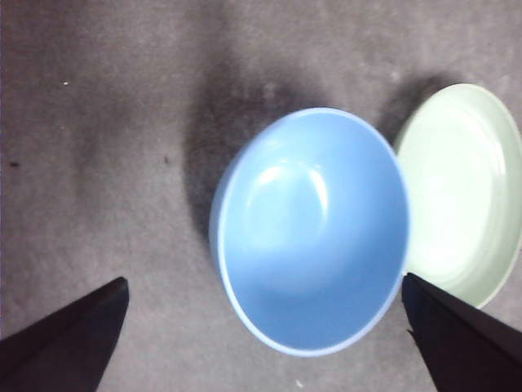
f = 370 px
Input: Given that the green plate at x=459, y=146 won't move, must the blue bowl at x=311, y=216 go left or right to reach it? Answer in JSON.
Output: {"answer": "right"}
Input: For reaching the green plate at x=459, y=146, does the blue bowl at x=311, y=216 go up or down in the picture? Answer in JSON.
Output: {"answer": "up"}
